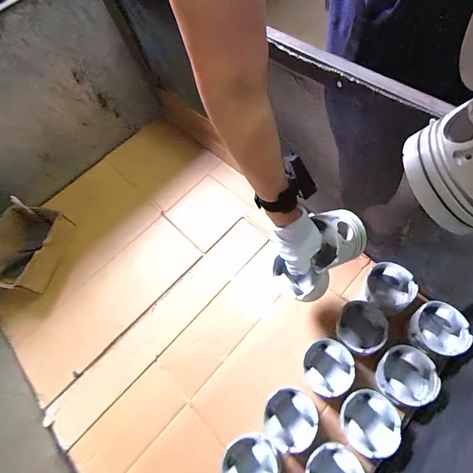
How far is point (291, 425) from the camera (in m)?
0.571
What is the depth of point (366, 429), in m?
0.557
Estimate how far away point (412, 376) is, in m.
0.573
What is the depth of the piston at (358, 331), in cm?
67.4
